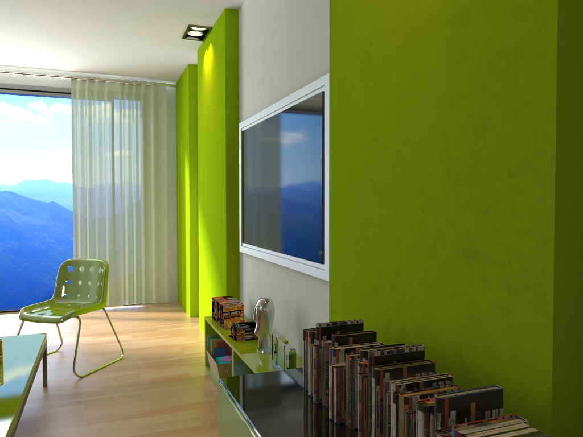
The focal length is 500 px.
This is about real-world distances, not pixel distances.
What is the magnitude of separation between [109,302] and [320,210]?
13.6ft

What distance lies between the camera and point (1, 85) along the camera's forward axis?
17.7ft

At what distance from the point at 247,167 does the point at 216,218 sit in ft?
2.54

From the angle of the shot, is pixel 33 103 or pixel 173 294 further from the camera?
pixel 33 103

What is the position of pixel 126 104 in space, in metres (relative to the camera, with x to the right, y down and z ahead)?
(-1.87, -1.29, 5.72)

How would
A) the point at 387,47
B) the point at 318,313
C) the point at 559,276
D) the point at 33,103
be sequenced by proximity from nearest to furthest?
the point at 559,276 < the point at 387,47 < the point at 318,313 < the point at 33,103

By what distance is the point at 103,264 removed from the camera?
387cm

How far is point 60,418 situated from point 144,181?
3409 mm

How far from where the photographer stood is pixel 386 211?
66.1 inches

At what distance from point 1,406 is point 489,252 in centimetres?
203

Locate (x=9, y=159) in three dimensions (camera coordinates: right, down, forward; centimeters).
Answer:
(-608, -128, 1087)

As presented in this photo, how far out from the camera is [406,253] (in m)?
1.57

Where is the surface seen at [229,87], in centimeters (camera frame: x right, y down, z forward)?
(-46, -98, 375)

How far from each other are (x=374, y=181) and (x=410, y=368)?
2.31 ft

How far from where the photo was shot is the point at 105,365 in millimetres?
3691

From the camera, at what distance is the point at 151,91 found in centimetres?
582

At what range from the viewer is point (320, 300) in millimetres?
2429

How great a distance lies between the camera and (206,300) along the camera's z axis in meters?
4.50

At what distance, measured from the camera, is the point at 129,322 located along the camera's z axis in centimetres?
507

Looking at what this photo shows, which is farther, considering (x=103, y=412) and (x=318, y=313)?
(x=103, y=412)

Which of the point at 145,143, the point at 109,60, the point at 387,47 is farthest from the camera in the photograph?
the point at 145,143

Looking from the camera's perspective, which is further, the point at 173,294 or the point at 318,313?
the point at 173,294

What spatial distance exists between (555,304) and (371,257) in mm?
759
